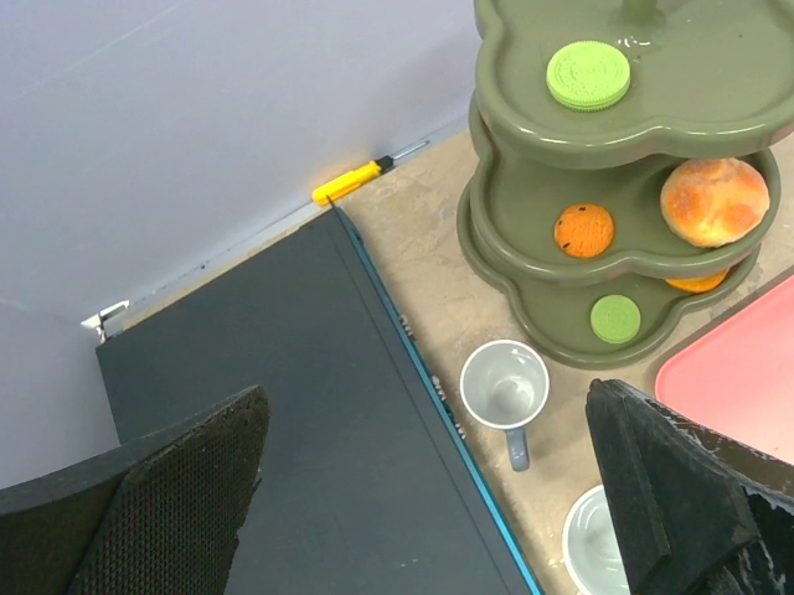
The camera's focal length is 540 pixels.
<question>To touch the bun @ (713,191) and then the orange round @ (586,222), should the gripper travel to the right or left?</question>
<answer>Left.</answer>
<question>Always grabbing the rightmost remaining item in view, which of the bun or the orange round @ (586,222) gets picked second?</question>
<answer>The orange round.</answer>
